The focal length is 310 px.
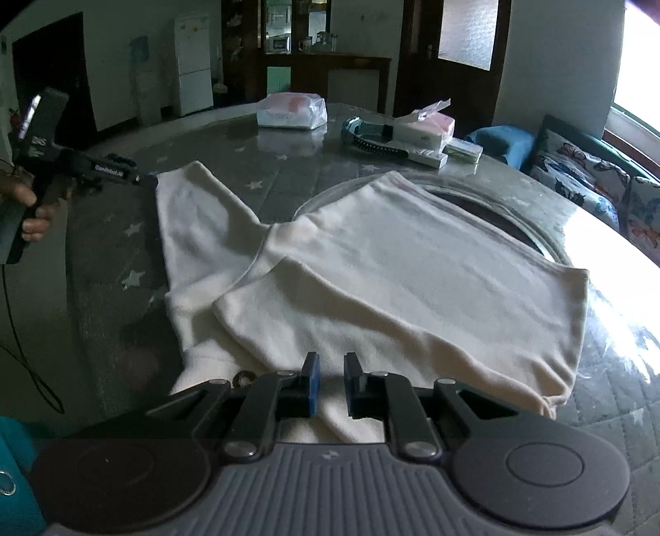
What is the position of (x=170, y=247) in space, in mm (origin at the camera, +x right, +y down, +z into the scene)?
(-151, -36, 258)

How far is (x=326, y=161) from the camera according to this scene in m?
0.422

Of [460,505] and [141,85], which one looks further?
[141,85]

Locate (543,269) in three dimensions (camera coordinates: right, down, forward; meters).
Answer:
(0.230, -0.018, 0.270)

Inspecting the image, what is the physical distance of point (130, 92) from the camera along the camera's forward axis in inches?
110.99

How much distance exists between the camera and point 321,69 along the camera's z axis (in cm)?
200.0

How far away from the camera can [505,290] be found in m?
0.245

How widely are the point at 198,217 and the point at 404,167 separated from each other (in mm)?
297

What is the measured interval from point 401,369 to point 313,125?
20.23 inches

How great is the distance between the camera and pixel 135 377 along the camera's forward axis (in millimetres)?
170

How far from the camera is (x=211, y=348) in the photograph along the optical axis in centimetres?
17.9

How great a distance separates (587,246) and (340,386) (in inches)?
16.06

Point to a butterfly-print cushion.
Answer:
[586,173]

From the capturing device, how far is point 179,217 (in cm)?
29.6

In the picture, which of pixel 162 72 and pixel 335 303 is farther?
pixel 162 72

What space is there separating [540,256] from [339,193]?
0.245 m

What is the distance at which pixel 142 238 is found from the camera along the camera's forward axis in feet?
0.910

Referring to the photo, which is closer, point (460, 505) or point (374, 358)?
point (460, 505)
